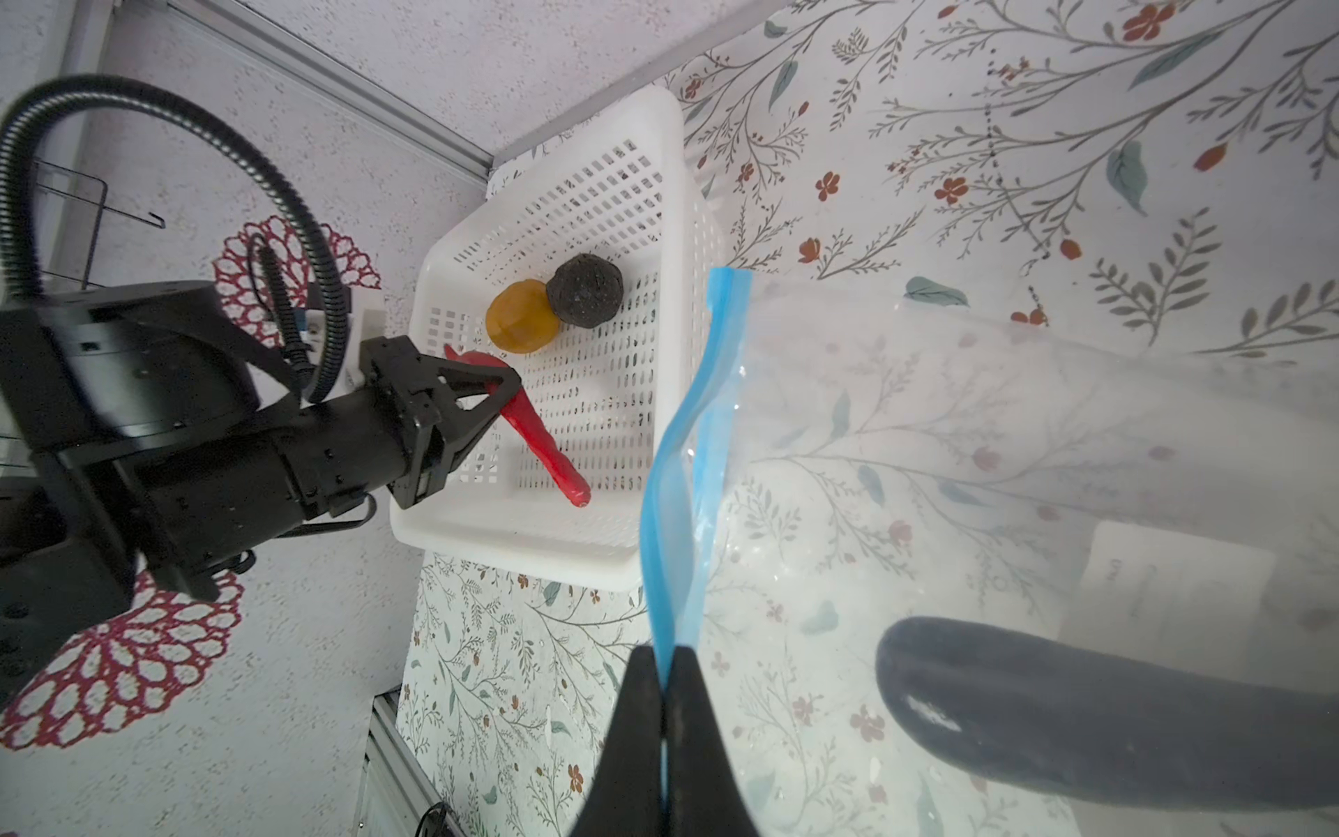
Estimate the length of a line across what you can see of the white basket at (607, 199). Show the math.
Real size: about 28.4 cm
Edges: (500, 568), (609, 108)
Size in pixels = sqrt((609 - 500)^2 + (568 - 108)^2) = 473 px
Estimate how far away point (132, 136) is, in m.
0.462
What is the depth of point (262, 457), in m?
0.235
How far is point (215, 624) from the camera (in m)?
0.525
